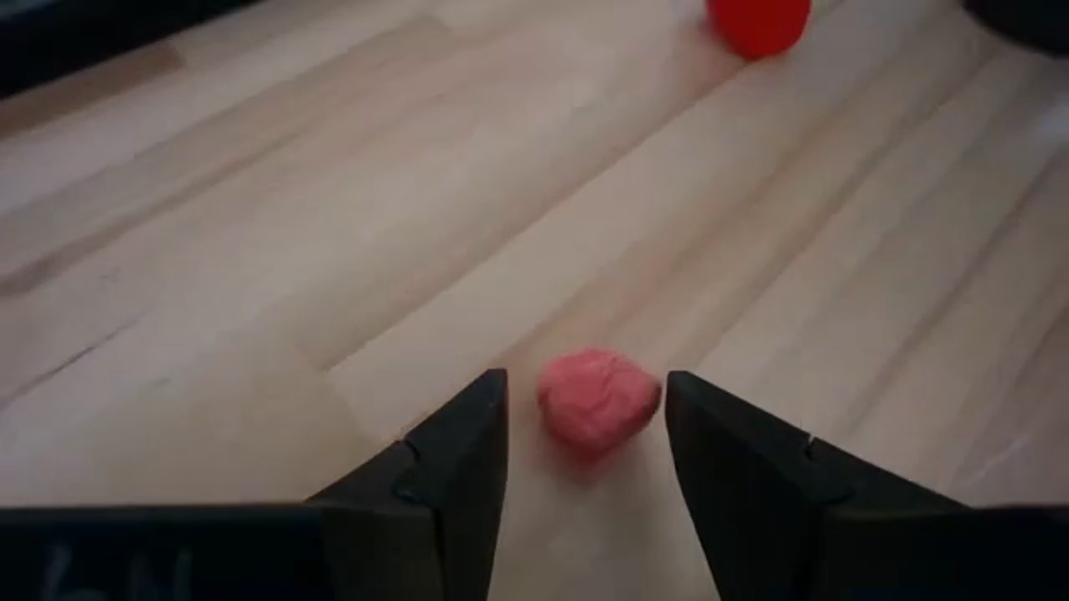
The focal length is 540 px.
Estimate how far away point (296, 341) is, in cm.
12.6
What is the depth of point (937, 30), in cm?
21.5
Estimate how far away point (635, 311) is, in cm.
13.8
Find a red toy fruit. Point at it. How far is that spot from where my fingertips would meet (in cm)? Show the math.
Where the fingertips would meet: pixel (588, 399), depth ≈ 11.0 cm
Red toy fruit: pixel (774, 30), depth ≈ 18.7 cm
Ahead = object depth − fingertip depth = 18.7 − 11.0 = 7.7 cm
Right of the fingertips ≈ 7.2 cm
Down from the fingertips ≈ -11.5 cm
Distance = √(ahead² + right² + down²) = √(7.7² + 7.2² + (-11.5)²) = 15.6 cm
